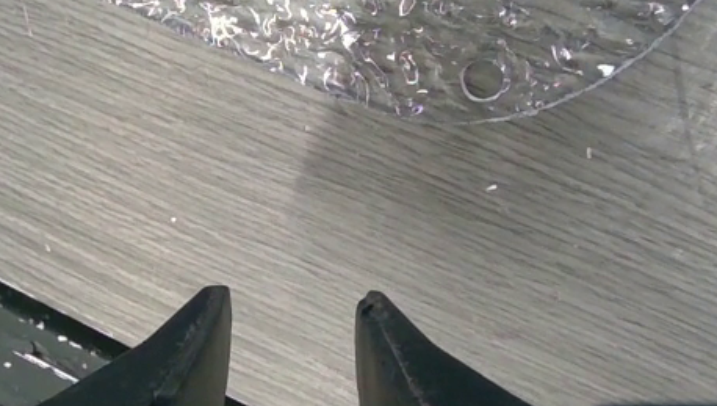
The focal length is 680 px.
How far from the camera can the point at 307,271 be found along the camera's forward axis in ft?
0.64

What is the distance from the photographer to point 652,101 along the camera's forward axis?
0.15m

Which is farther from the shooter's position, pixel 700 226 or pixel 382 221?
pixel 382 221

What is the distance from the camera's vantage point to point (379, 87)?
166 millimetres

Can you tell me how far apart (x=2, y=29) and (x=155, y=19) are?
5.1cm

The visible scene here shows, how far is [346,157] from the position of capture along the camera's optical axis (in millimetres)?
176

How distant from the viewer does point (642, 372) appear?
18.0 centimetres

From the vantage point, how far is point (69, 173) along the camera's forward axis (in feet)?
0.67

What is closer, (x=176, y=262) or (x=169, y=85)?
(x=169, y=85)

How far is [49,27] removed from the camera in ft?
0.60

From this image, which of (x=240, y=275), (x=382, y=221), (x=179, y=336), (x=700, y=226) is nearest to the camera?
(x=179, y=336)

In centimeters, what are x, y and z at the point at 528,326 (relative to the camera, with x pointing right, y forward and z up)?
(4.5, 18.3, -3.3)

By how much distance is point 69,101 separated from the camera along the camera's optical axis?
19.2cm

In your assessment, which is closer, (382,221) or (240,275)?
(382,221)

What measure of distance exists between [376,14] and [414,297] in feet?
0.25

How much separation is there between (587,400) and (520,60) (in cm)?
9.5

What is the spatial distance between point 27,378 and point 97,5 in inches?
6.01

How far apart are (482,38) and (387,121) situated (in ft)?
0.10

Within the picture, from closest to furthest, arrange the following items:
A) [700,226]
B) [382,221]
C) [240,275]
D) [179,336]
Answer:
[179,336] → [700,226] → [382,221] → [240,275]

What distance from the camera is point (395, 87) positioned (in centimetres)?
16.5

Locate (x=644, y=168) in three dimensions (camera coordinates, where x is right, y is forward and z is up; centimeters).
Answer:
(6.4, 15.8, 0.8)

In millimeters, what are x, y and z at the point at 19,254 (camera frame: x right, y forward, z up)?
(-117, 224, -18)

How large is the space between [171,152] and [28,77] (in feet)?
0.16
